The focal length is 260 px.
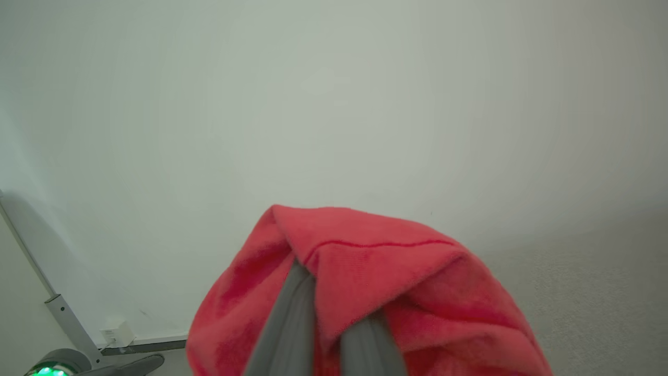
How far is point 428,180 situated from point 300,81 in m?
0.410

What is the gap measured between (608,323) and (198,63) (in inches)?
43.06

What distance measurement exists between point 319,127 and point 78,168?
2.538ft

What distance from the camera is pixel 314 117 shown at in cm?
65.2

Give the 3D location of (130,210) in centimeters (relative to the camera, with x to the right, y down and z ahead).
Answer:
(-64.4, 0.6, 79.6)

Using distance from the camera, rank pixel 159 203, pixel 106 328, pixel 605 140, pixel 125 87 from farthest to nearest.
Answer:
pixel 106 328
pixel 159 203
pixel 125 87
pixel 605 140

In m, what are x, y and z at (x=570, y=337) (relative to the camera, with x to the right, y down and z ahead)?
(0.445, 0.244, 0.458)

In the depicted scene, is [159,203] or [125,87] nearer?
[125,87]

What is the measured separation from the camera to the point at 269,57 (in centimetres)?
61.6

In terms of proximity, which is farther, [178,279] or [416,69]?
[178,279]

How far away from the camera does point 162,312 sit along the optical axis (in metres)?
0.921

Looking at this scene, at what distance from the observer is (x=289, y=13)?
581 millimetres

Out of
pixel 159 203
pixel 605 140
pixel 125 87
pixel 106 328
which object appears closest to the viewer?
pixel 605 140

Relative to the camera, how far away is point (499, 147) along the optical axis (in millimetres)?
624

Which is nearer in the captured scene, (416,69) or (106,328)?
(416,69)

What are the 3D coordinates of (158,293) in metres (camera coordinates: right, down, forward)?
(-0.621, 0.302, 0.893)

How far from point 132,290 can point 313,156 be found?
829 mm

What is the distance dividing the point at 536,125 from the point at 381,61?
1.313ft

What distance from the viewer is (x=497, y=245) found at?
2.340 ft

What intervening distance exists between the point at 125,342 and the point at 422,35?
4.568 ft

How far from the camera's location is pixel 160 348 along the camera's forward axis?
96.6 cm

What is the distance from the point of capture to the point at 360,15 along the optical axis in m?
0.567

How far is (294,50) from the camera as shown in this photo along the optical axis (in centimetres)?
60.5
